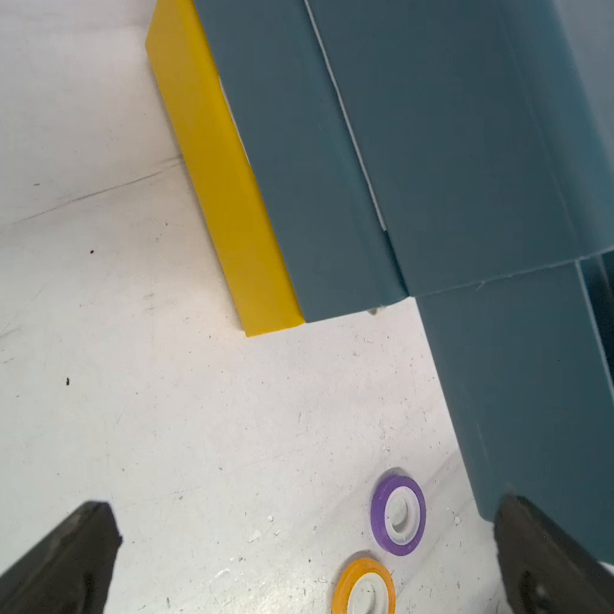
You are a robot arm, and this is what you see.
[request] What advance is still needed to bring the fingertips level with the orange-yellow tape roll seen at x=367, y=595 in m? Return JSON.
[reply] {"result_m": 0.111}
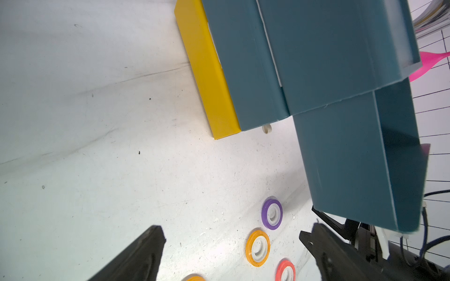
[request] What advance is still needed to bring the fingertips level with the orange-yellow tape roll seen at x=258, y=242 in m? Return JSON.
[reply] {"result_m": 0.125}
